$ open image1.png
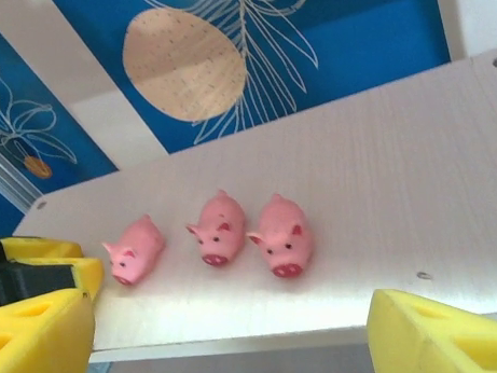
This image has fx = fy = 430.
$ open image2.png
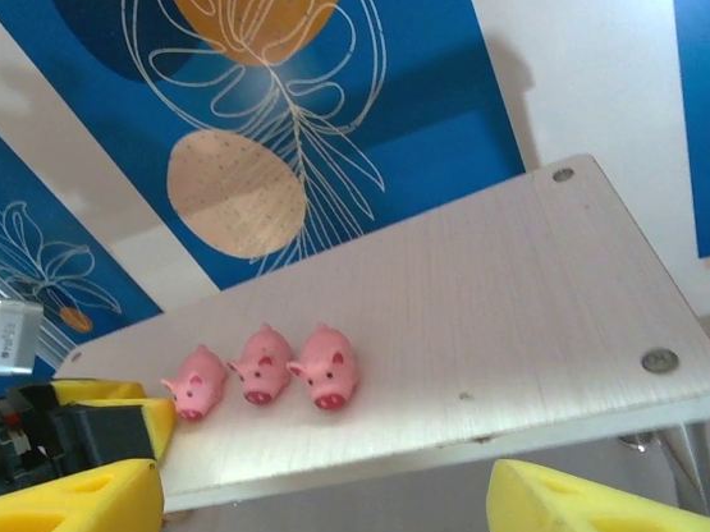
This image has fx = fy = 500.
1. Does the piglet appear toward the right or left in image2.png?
left
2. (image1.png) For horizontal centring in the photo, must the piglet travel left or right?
right
